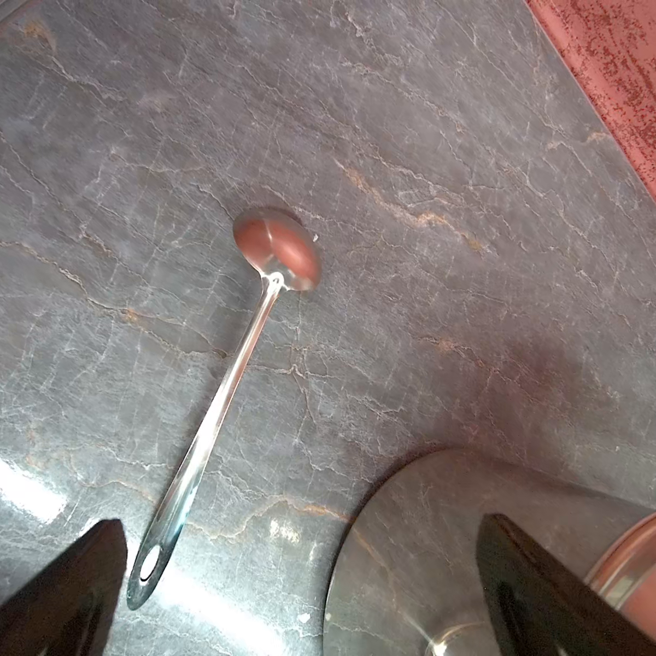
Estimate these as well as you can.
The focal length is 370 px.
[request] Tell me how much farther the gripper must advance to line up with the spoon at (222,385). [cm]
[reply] 15.8
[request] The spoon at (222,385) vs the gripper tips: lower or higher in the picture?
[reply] higher
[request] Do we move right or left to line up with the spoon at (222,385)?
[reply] left
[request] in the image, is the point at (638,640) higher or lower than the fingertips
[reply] lower
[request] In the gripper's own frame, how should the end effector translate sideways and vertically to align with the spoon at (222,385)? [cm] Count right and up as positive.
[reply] -5.7, -6.9
